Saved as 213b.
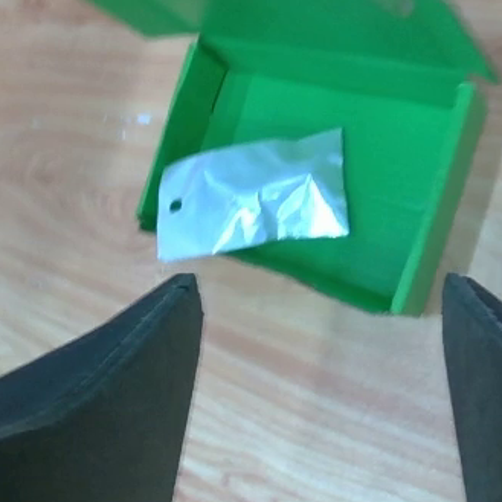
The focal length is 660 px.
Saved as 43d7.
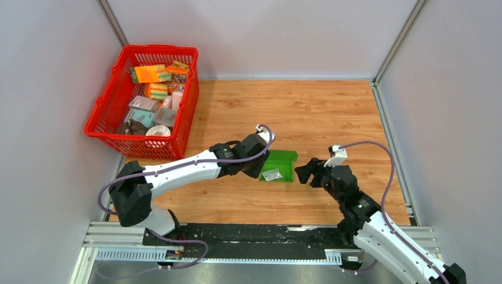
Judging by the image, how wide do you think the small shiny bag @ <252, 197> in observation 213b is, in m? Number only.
0.042

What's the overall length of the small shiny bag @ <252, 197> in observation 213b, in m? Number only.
0.076

